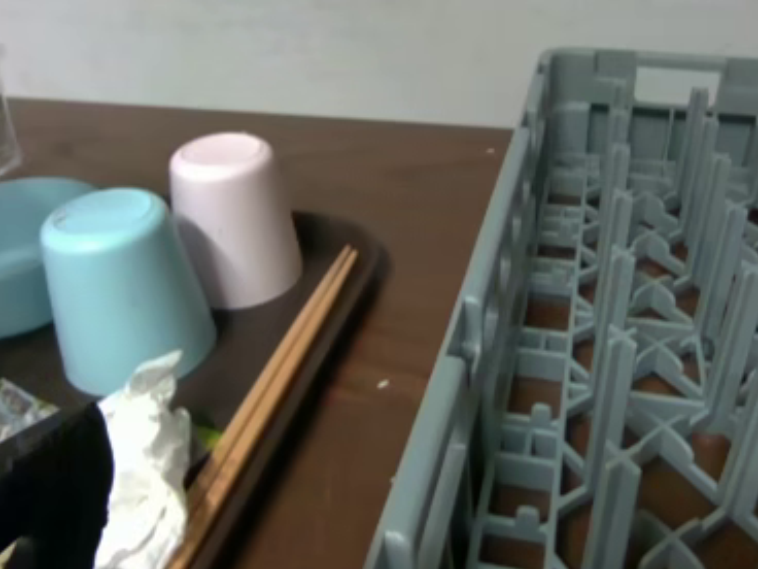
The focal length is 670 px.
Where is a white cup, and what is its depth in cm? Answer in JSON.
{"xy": [229, 194], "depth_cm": 35.9}
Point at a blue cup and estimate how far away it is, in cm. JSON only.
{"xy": [120, 277], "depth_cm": 30.7}
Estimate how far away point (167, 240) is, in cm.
32.3
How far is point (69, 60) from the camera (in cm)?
66.0
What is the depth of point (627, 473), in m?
0.180
